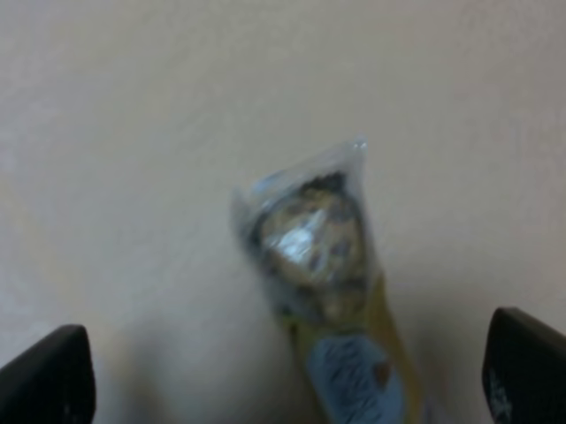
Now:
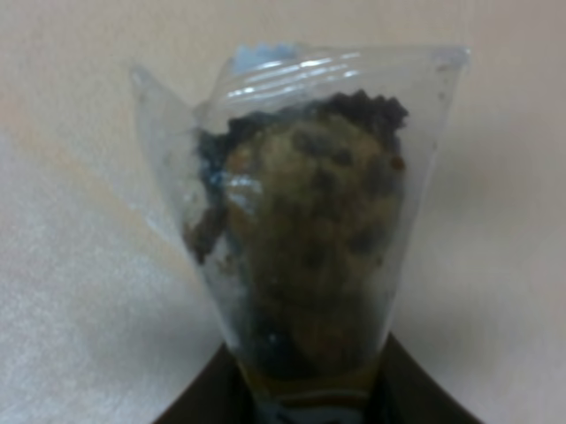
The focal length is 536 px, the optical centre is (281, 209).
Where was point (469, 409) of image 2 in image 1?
out of view
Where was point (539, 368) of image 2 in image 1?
out of view
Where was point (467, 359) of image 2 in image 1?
out of view
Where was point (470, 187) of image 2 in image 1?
out of view
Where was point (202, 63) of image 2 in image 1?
hidden
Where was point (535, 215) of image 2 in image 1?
out of view
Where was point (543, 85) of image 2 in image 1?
out of view
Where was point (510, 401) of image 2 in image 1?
out of view
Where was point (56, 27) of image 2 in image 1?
[190, 253]
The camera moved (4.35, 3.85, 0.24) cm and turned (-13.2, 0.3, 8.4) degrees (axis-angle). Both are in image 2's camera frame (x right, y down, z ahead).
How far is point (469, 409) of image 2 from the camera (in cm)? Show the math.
Match in image 1: out of view, so can't triangulate
Depth by eye ~ 28.0 cm
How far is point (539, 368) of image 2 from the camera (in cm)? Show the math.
Match in image 1: out of view, so can't triangulate
Depth by eye ~ 27.7 cm
